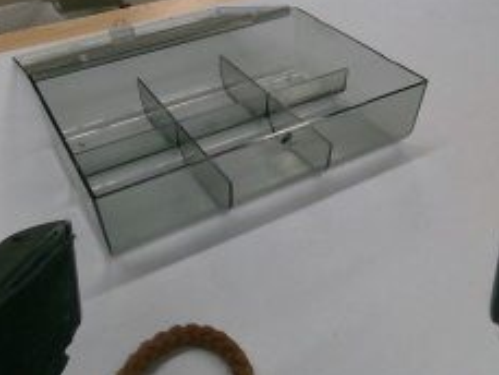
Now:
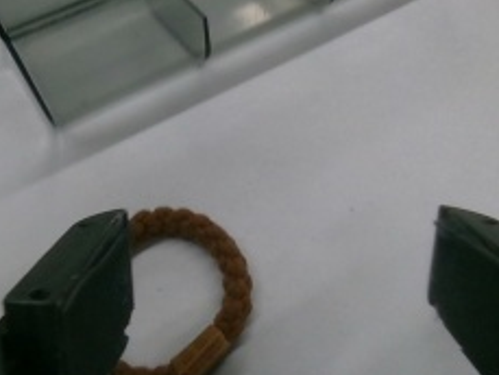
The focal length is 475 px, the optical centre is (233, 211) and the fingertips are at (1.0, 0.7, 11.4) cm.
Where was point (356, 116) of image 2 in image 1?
[342, 259]
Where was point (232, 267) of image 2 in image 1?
[243, 374]
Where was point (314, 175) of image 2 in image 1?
[309, 305]
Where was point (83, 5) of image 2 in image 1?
[138, 162]
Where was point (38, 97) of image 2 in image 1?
[103, 229]
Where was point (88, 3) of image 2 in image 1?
[141, 161]
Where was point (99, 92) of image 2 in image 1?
[147, 230]
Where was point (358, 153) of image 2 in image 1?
[343, 289]
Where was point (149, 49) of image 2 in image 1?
[185, 198]
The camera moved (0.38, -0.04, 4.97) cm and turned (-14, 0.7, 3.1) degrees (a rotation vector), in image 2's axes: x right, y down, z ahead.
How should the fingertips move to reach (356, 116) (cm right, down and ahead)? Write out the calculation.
Match in image 1: (342, 259)
Lens distortion: small
Corrected for the turn = (342, 259) rotated by (14, -0.7, -3.1) degrees = (336, 137)
Shift in y = 137 - 116 = 21 px
Pixels from centre = 137 - 211 = -74 px
Depth = (focal length · move down - pixels from centre · move ahead) / shift = (475 · (-0.04) - (-74) · 4.97) / 21 = (-19 - (-367.78)) / 21 = 348.78 / 21 = 16.6 cm
Right of the camera = (x - centre x) · depth / focal length = (356 - 233) · 16.6 / 475 = 4.3 cm
Down from the camera = (y - centre y) · depth / focal length = (116 - 211) · 16.6 / 475 = -3.3 cm
Offset = (right, down, depth) - fingertips = (4.3, -3.3, 16.6) - (1.0, 0.7, 11.4) = (3.3, -4.0, 5.2) cm
If I closed now, would that point be between the fingertips? no
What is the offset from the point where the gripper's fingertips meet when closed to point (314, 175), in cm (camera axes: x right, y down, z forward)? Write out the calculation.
Match in image 1: (309, 305)
Lens distortion: small, but there's too little parallax to triangulate reliably
Estimated depth ≈ 15.5 cm
Right of the camera = (x - centre x) · depth / focal length = (314 - 233) · 15.5 / 475 = 2.6 cm
Down from the camera = (y - centre y) · depth / focal length = (175 - 211) · 15.5 / 475 = -1.2 cm
Offset = (right, down, depth) - fingertips = (2.6, -1.2, 15.5) - (1.0, 0.7, 11.4) = (1.6, -1.9, 4.1) cm
If I closed now, would that point be between the fingertips? no
